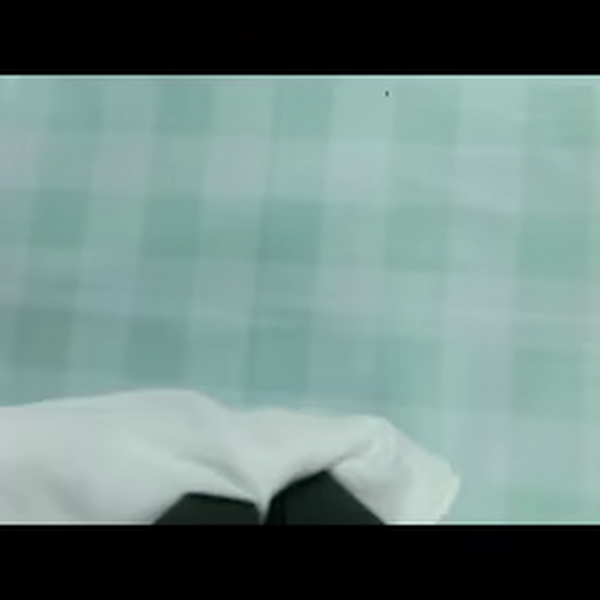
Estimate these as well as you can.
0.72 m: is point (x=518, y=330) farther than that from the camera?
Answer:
No.
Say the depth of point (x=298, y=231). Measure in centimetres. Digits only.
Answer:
39
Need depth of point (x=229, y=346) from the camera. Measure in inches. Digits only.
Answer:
15
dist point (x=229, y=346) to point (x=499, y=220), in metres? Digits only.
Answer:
0.18
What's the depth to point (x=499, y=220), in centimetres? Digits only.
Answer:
37
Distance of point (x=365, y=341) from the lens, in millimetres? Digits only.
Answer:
378
